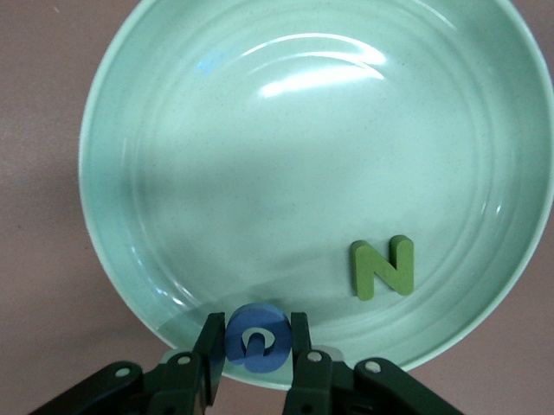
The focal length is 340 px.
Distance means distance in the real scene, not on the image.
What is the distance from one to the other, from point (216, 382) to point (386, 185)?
0.115 metres

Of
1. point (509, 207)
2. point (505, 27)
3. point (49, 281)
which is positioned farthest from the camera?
point (49, 281)

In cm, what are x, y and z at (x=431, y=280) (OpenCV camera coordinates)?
(7.8, 3.7, 17.0)

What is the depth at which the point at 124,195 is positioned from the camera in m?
0.147

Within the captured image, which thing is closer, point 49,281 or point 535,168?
point 535,168

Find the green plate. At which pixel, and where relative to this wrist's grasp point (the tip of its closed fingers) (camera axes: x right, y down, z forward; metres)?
(173,174), offset (-0.038, -0.076, -0.008)

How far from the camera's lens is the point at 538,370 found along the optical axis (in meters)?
0.198

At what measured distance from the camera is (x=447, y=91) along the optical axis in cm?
14.7

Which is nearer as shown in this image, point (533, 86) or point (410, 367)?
point (533, 86)

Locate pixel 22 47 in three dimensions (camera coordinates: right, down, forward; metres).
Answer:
(-0.111, -0.070, 0.144)

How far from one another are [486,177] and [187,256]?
14.8 cm

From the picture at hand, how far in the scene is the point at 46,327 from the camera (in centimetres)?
18.2

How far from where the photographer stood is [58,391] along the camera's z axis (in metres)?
0.194

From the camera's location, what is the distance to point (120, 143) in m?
0.140

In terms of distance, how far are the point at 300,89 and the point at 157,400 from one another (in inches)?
5.01

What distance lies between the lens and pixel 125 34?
4.73 inches

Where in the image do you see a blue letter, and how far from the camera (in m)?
(254,338), 0.147 m

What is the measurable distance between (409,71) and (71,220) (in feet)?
0.574

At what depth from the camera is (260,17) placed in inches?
5.40
